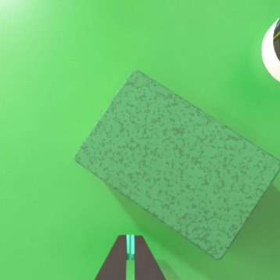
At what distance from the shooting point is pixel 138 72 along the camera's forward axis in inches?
5.58

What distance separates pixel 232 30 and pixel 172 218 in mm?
123

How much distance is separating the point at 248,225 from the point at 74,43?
0.155 meters

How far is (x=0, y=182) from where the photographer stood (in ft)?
0.573

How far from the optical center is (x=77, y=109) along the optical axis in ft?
0.584

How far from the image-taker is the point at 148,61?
180 mm

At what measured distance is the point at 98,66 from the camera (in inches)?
7.09

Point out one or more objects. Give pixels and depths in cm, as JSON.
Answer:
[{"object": "sponge", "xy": [178, 163], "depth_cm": 13.7}]

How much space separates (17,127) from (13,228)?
0.209 ft

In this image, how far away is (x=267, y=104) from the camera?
0.176m

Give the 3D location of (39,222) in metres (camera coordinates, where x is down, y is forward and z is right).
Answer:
(0.051, 0.172, -0.062)

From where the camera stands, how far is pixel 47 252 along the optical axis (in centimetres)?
17.0

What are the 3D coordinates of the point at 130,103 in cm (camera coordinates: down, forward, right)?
(-1.8, 14.0, -0.5)

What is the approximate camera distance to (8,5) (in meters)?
0.185

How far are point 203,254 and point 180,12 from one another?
0.490 feet
